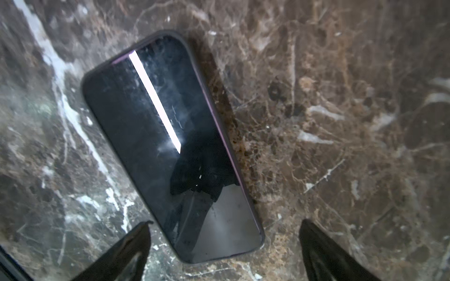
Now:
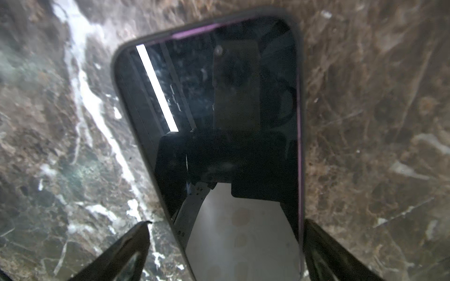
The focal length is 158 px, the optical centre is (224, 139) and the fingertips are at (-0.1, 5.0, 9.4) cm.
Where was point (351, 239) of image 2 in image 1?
[289, 206]
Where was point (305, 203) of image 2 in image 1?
[240, 175]
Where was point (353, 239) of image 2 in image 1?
[291, 206]
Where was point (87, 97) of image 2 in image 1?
[68, 112]
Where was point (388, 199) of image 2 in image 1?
[307, 165]
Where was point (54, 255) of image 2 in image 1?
[57, 245]
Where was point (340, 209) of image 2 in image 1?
[270, 179]
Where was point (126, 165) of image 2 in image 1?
[101, 160]
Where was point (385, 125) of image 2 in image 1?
[281, 103]
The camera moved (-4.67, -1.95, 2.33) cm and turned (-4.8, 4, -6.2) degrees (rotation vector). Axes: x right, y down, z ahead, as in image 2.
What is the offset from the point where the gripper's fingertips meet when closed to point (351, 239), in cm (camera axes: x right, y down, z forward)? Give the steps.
Match in image 1: (289, 206)
Lens distortion: small
Without the rotation = (289, 206) rotated by (4.8, -4, 6.2) degrees = (268, 195)
Shift in x = 268 - 351 = -83 px
Pixels from centre = 268 - 224 = 44 px
Depth = (focal length * move right - pixels from centre * move ahead) / shift = (158 * (-4.67) - 44 * 2.33) / (-83) = (-737.86 - 102.52) / (-83) = -840.38 / (-83) = 10.1 cm
Right of the camera: about 8.1 cm
Down from the camera: about 6.0 cm
From the fingertips = (right, down, depth) - fingertips = (8.1, 6.0, 10.1) - (-0.1, 5.0, 9.4) = (8.2, 1.0, 0.7) cm
Between the fingers? no
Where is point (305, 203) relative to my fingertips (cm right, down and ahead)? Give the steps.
Match in image 1: (240, 175)
Lens distortion: small
Without the rotation = (240, 175) rotated by (4.8, -4, 6.2) degrees = (226, 162)
Shift in x = 226 - 305 = -79 px
Pixels from centre = 226 - 224 = 2 px
Depth = (focal length * move right - pixels from centre * move ahead) / shift = (158 * (-4.67) - 2 * 2.33) / (-79) = (-737.86 - 4.66) / (-79) = -742.52 / (-79) = 9.4 cm
Right of the camera: about 4.8 cm
Down from the camera: about 3.6 cm
From the fingertips = (right, down, depth) - fingertips = (4.8, 3.6, 9.4) - (-0.1, 5.0, 9.4) = (4.9, -1.4, 0.0) cm
Between the fingers? maybe
